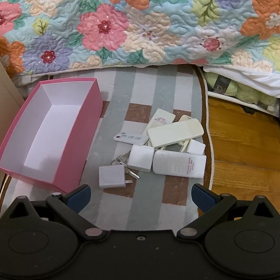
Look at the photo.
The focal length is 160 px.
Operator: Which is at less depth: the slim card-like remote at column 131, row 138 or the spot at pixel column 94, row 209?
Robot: the spot at pixel column 94, row 209
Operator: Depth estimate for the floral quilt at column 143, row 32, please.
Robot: approx. 34.9 cm
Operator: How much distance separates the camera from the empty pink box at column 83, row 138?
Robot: approx. 35.1 cm
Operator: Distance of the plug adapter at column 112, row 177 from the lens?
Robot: approx. 33.1 cm
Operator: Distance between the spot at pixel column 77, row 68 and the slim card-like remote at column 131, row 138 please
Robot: approx. 28.7 cm
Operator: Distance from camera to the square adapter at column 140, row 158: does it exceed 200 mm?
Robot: yep
